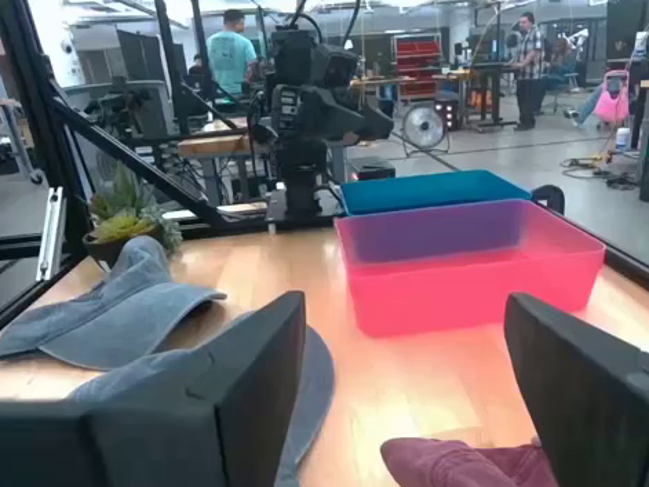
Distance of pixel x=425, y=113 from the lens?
4.219 meters.
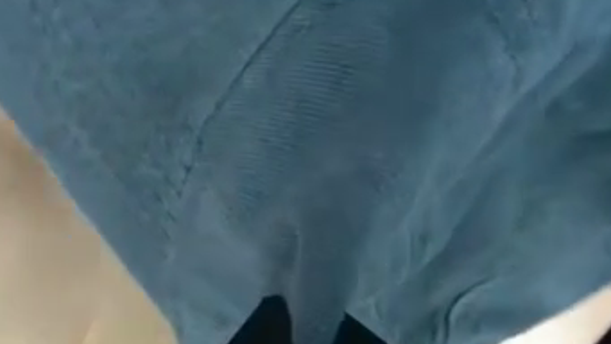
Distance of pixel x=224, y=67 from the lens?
0.142 meters.
